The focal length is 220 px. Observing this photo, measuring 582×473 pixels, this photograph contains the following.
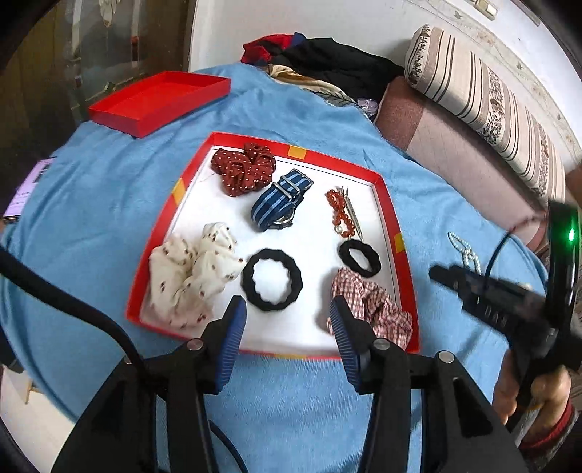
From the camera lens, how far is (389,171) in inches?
15.16

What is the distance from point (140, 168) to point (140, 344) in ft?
0.726

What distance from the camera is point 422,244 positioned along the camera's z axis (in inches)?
11.70

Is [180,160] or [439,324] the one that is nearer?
[439,324]

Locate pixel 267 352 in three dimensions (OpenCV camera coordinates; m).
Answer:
(-0.018, 0.087, 0.166)

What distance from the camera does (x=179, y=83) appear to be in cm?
39.8

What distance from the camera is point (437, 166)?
49.2 cm

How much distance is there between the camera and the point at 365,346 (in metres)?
0.074

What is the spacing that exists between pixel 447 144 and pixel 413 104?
5.55 inches

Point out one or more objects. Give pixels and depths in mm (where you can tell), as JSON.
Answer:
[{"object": "red-rimmed white tray", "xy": [382, 190], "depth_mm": 310}, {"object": "blue striped watch strap", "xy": [280, 204], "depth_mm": 184}, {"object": "red bead bracelet", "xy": [340, 213]}, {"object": "black scalloped hair tie", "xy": [272, 279]}, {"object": "small black hair tie", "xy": [359, 257]}, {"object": "red box lid", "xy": [160, 102], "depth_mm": 338}]

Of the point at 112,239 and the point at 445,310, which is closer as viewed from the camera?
the point at 112,239

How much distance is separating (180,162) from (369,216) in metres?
0.266

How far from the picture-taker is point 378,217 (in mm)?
296

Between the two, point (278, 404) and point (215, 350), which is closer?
point (215, 350)

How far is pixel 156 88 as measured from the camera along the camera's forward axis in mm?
378

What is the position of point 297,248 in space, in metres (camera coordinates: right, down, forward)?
(0.008, 0.004, 0.228)

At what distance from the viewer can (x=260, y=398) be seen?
144mm

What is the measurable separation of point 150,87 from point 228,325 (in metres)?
0.603
